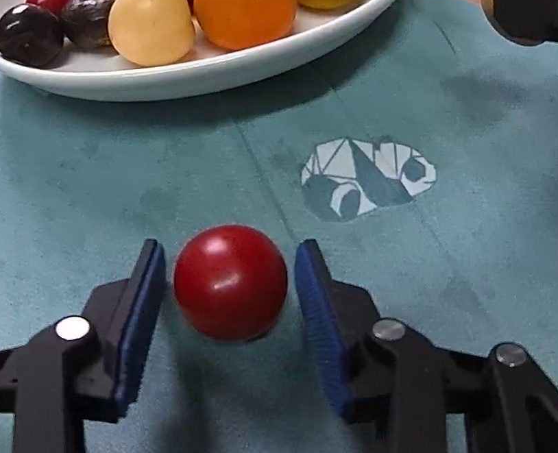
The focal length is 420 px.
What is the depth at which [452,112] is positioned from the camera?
0.159 meters

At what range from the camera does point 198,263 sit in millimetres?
108

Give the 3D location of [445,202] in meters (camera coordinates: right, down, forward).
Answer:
(0.059, -0.006, 0.141)

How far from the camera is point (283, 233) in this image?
140 millimetres

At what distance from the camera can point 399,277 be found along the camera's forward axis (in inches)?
5.11

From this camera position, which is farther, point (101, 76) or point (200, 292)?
point (101, 76)

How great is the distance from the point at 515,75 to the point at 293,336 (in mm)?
152

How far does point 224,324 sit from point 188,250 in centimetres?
2.2

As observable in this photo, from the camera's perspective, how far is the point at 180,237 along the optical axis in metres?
0.141

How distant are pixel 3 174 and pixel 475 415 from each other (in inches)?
7.52

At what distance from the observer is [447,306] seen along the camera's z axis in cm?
12.4

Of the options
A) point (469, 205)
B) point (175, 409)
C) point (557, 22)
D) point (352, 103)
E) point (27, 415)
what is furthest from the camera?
point (352, 103)

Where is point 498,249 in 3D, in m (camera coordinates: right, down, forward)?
(0.075, 0.011, 0.131)

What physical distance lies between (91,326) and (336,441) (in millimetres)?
73

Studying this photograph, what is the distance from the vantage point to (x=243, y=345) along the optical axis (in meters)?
0.122

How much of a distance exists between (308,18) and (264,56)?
71 mm

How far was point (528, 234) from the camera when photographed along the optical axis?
13.1cm

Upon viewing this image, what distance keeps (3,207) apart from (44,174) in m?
0.024

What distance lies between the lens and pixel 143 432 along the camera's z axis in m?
0.109

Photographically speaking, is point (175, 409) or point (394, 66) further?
point (394, 66)

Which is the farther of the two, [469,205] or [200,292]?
[469,205]

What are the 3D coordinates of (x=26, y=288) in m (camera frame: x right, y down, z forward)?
(-0.089, 0.026, 0.132)

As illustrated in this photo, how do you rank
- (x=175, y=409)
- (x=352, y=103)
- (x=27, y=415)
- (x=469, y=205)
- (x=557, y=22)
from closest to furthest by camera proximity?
(x=27, y=415), (x=557, y=22), (x=175, y=409), (x=469, y=205), (x=352, y=103)
